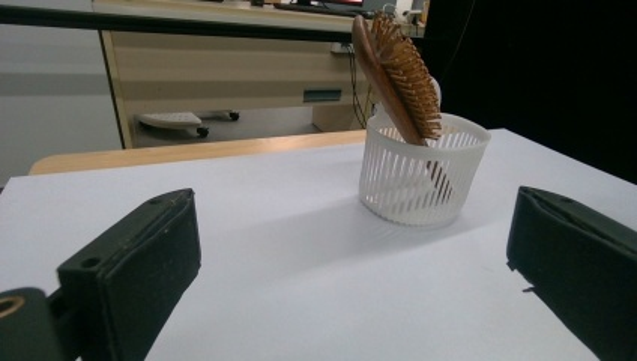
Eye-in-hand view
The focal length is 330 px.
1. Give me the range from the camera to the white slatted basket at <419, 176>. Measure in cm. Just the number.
31.0
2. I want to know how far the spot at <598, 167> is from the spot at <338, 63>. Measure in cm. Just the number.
113.0
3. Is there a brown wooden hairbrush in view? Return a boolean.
true
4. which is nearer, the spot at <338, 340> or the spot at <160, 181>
spot at <338, 340>
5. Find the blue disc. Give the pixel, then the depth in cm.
not in the image
